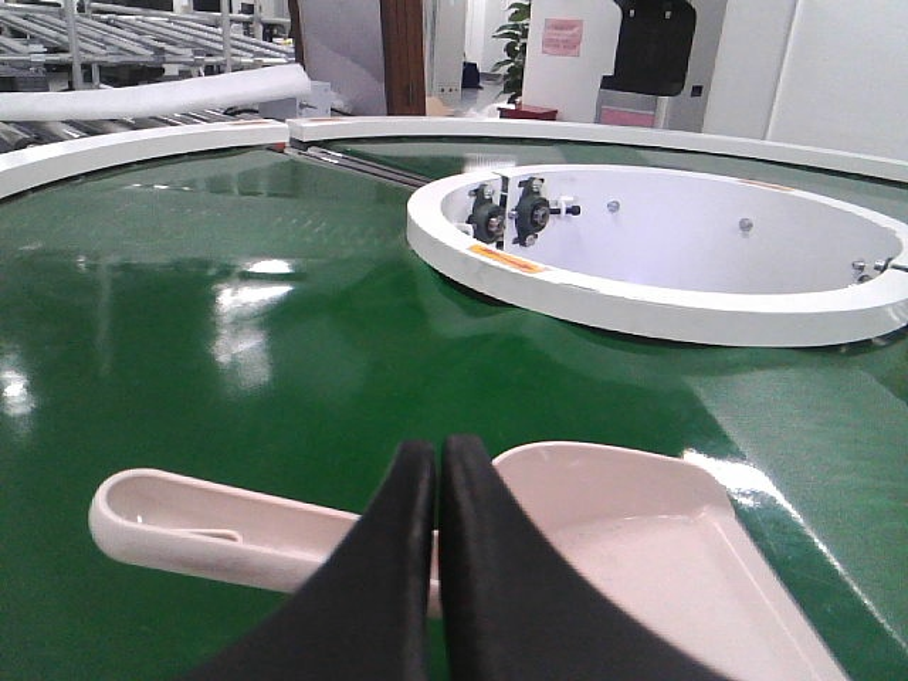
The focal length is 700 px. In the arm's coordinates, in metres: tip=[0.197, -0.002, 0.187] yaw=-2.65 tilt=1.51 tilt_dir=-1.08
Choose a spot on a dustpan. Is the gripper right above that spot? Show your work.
Dustpan: at (624, 552)
Going straight down, the gripper lands at: (430, 618)
Gap right in the image ≈ 0.103 m
Gap up in the image ≈ 0.166 m
Image right, in the arm's axes = (cos(yaw), sin(yaw)) = (cos(-2.65), sin(-2.65)) = (-0.882, -0.472)
Image up, in the arm's axes = (-sin(yaw), cos(yaw)) = (0.472, -0.882)
Move = gap right × image right + gap up × image up = 0.103 × (-0.882, -0.472) + 0.166 × (0.472, -0.882) = (-0.012, -0.195) m
New position = tip + move = (0.197, -0.002) + (-0.012, -0.195) = (0.185, -0.197) m
Distance to move = √((-0.012)² + (-0.195)²) = 0.195 m
Lined up (within 0.02 m)? 0.195 ≥ 0.02, so no
